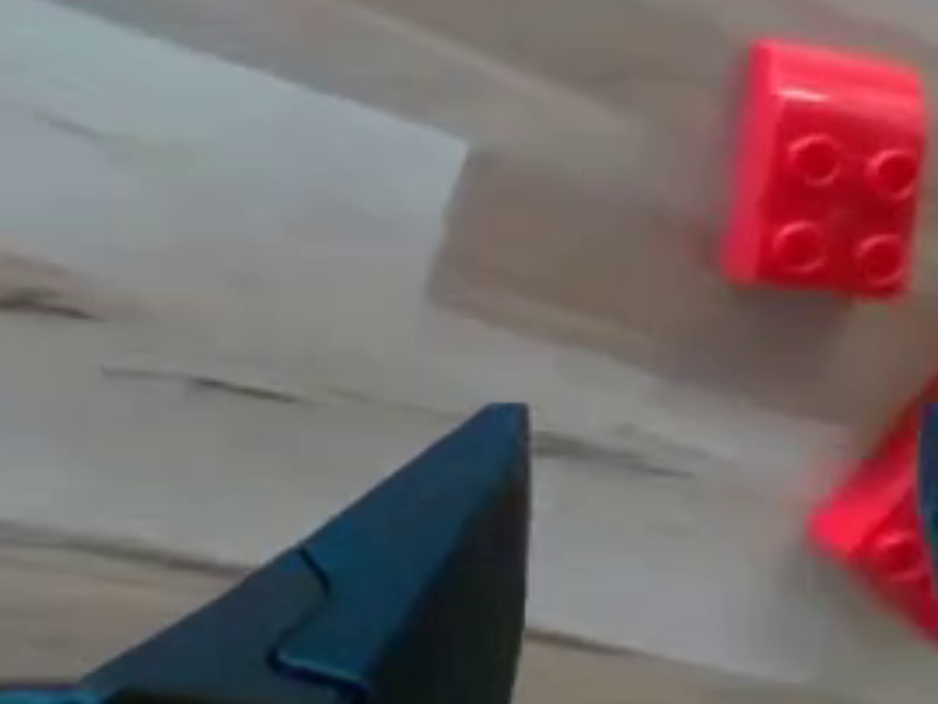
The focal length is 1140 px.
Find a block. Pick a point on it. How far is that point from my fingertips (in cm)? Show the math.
Where the fingertips would meet: at (740, 442), depth: about 10.9 cm
Block: at (831, 145), depth: about 21.0 cm
Ahead = object depth - fingertip depth = 21.0 - 10.9 = 10.1 cm
Right of the fingertips: about 2.7 cm
Down from the fingertips: about -3.8 cm
Distance = sqrt(ahead^2 + right^2 + down^2) = sqrt(10.1^2 + 2.7^2 + (-3.8)^2) = 11.1 cm
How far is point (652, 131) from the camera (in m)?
0.227
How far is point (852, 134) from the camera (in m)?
0.213
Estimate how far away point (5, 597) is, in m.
0.203
